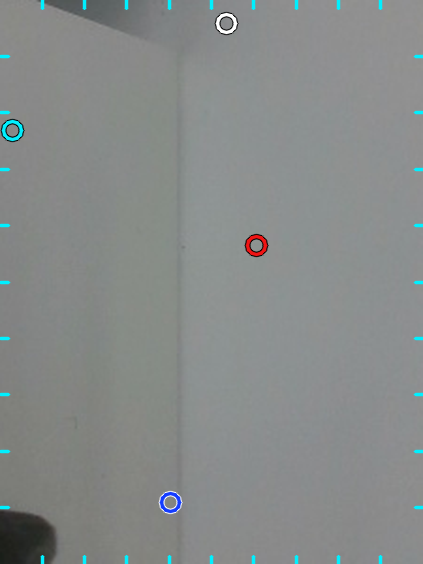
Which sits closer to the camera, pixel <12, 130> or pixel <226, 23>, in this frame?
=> Measured from the camera, the closer of pixel <12, 130> and pixel <226, 23> is pixel <12, 130>.
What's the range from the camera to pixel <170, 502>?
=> The camera's distance to pixel <170, 502> comes out to 683 millimeters.
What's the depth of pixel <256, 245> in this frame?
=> From the viewpoint of this photo, pixel <256, 245> is 659 millimeters away.
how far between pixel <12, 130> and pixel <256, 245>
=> Taking depth into account, pixel <12, 130> and pixel <256, 245> are 208 millimeters apart.
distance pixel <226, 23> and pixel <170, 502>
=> Taking depth into account, pixel <226, 23> and pixel <170, 502> are 384 millimeters apart.
